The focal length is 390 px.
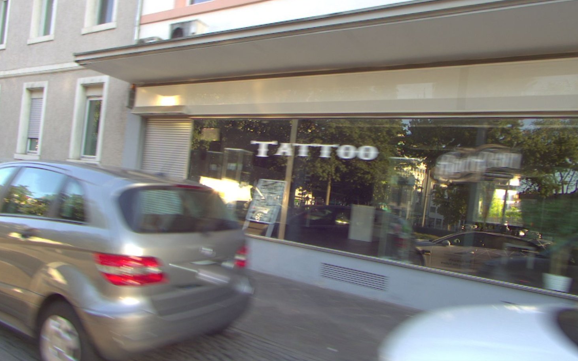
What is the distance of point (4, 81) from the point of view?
12.9 m

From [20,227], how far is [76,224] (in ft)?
2.15

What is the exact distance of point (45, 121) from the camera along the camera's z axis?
11486 millimetres

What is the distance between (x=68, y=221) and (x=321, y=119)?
4.79 m

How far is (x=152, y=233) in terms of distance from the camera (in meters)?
2.78

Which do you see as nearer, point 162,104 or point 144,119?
point 162,104

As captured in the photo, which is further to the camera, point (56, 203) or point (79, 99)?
point (79, 99)

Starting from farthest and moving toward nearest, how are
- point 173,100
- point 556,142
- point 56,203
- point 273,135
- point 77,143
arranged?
point 273,135
point 77,143
point 556,142
point 173,100
point 56,203

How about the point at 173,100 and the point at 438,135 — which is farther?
the point at 438,135

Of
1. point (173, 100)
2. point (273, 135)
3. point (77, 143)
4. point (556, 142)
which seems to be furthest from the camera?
point (273, 135)

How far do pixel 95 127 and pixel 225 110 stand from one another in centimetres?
556

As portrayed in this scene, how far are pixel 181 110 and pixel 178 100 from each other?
356mm

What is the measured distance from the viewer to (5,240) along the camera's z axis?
3.08 metres

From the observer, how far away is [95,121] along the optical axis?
37.1ft

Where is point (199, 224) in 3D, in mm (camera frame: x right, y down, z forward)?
(-740, 355, 3192)

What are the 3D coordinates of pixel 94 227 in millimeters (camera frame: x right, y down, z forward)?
(-1353, 312, 2666)

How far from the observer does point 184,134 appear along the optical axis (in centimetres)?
872

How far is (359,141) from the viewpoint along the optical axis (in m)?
13.2

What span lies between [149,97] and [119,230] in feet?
22.9

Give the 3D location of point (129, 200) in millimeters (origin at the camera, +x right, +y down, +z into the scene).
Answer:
(-1165, 143, 2820)

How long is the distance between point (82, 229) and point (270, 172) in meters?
11.7

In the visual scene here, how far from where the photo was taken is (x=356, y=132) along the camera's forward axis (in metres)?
11.7

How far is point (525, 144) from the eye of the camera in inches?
411
